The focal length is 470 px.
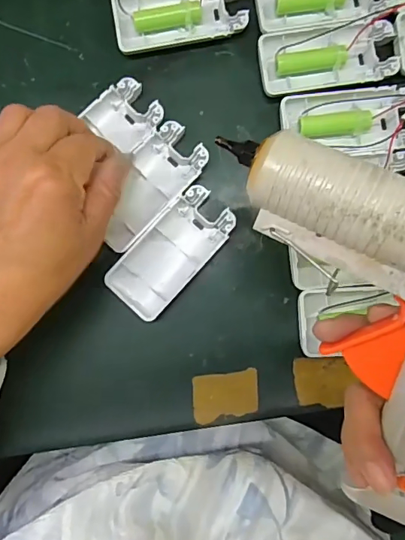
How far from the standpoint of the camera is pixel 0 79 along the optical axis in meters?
0.34

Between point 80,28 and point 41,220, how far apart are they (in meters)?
0.18

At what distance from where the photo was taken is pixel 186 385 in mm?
334

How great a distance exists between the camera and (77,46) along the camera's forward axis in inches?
13.41

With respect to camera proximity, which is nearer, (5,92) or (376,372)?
(376,372)

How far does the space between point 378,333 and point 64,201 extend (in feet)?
0.58

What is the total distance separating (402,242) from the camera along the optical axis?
7.83 inches

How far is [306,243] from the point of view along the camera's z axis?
223mm

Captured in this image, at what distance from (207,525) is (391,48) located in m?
0.34

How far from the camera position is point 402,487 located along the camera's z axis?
24.8cm

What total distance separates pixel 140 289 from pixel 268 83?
0.561 feet

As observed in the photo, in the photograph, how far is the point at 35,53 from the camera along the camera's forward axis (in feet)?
1.12

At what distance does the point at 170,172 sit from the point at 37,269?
12.9 centimetres

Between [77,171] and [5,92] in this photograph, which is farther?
[5,92]

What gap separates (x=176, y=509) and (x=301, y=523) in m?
0.07

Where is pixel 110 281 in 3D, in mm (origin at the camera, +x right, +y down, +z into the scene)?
(-63, 8, 321)

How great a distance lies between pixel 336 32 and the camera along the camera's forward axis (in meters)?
0.32

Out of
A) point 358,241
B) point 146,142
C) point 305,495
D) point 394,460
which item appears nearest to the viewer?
point 358,241

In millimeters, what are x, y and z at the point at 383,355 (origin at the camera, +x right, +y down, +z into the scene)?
(90, 43, 240)

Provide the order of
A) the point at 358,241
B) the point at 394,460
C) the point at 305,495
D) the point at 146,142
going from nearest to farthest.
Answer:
the point at 358,241 < the point at 394,460 < the point at 305,495 < the point at 146,142

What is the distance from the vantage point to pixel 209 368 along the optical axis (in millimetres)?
335

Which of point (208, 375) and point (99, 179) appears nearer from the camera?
point (99, 179)

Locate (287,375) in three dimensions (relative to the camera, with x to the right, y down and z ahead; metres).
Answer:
(0.059, 0.073, 0.333)
